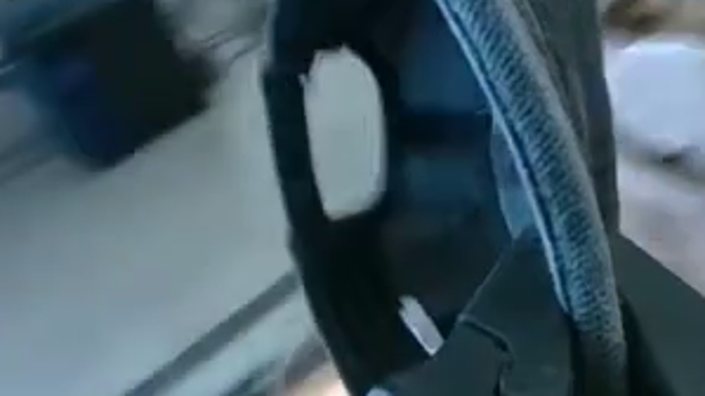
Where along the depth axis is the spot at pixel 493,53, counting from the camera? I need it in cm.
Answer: 7.5 cm
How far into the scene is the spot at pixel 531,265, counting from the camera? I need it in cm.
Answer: 9.0 cm
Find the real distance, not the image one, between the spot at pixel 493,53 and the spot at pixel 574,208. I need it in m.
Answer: 0.018 m
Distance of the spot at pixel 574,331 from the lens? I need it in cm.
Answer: 7.5 cm
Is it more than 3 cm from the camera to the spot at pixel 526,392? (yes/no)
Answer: yes
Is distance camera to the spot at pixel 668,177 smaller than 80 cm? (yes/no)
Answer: yes
